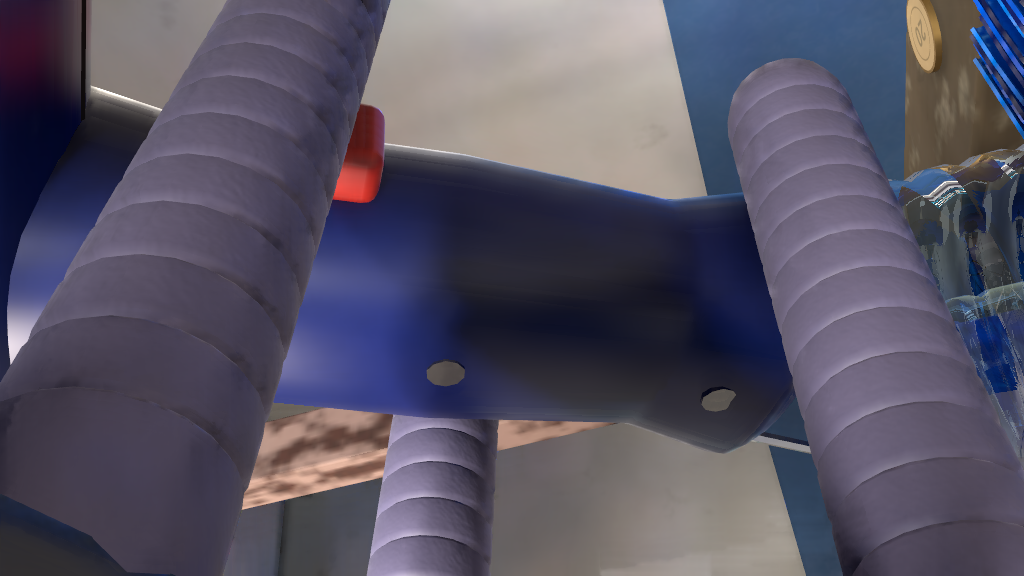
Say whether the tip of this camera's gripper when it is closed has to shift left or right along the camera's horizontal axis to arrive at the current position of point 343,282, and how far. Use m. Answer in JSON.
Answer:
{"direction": "left", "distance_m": 0.022}

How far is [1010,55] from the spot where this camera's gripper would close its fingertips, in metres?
0.111

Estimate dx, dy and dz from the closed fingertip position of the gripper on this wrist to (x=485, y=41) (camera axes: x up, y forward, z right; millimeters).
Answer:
(484, 1699, -57)

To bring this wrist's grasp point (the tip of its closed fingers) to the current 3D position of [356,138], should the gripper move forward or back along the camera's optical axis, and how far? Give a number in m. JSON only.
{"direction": "back", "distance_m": 0.036}

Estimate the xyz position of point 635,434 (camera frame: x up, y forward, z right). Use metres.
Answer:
(-0.483, 2.937, 0.407)

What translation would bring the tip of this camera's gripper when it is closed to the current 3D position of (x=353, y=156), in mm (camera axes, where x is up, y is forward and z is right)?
(-10, -37, -20)

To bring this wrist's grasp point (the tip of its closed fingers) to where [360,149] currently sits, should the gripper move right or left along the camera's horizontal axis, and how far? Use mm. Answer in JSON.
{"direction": "left", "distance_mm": 20}

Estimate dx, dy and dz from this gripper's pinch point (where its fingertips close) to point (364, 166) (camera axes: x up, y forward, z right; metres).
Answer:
(-0.011, -0.036, -0.019)

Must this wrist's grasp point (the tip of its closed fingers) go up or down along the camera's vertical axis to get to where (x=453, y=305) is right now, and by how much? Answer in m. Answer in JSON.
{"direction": "down", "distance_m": 0.027}

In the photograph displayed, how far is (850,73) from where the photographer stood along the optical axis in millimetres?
1964

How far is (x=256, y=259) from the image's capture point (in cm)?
6.5

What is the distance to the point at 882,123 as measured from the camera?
2.084 meters

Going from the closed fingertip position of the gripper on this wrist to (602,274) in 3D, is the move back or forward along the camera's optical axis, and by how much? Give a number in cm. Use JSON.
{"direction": "back", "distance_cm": 2.6}

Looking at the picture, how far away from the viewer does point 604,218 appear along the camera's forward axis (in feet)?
0.382

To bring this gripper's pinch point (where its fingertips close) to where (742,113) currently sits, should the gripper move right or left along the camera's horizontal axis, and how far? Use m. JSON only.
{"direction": "right", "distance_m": 0.029}

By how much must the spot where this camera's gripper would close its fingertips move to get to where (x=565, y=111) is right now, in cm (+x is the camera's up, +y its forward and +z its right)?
(37.1, 185.6, 11.8)

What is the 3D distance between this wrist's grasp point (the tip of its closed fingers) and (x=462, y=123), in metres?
1.896
